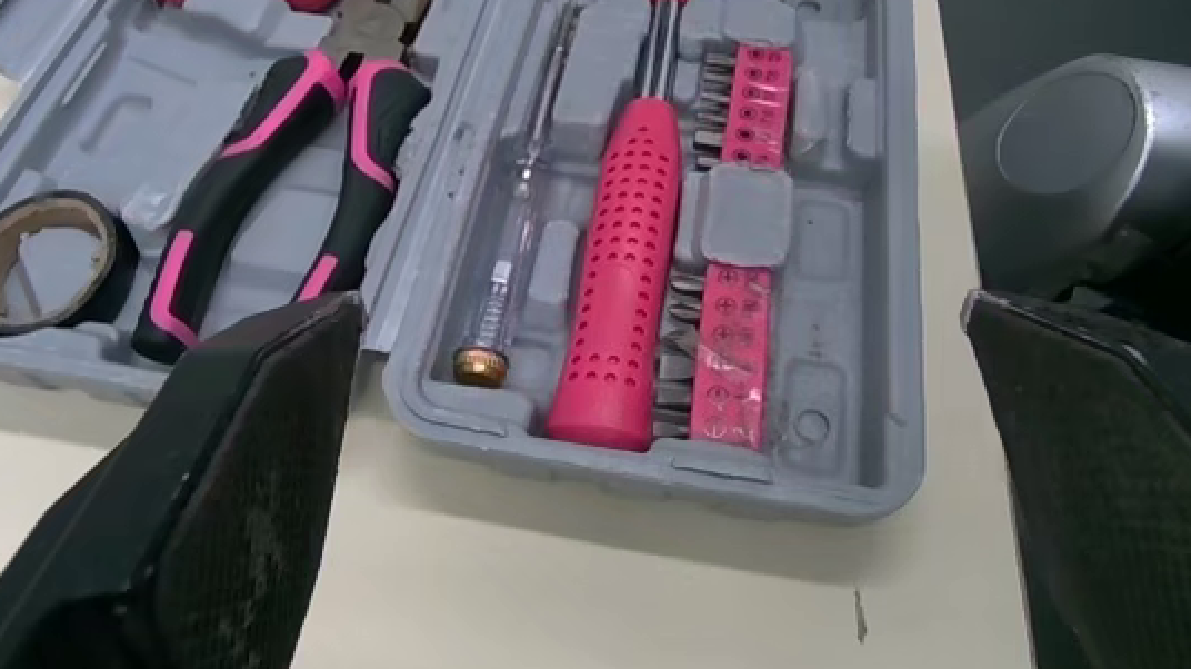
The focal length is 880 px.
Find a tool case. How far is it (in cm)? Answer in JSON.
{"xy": [136, 83], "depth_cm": 26.2}
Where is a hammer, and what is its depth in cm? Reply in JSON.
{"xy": [601, 405], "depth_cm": 19.1}
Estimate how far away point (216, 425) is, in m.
0.07
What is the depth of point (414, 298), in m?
0.20
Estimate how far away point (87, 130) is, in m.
0.25
